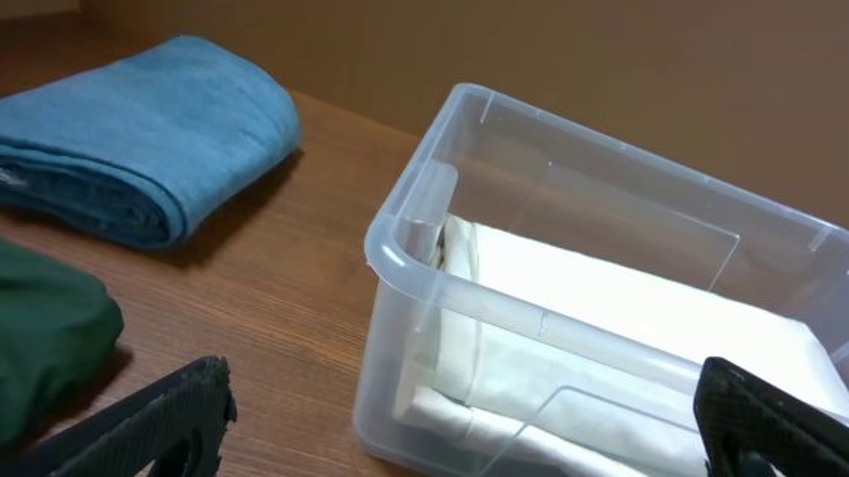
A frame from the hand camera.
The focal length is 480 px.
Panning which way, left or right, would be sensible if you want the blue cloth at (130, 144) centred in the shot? left
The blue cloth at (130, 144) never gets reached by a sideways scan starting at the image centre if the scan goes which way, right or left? right
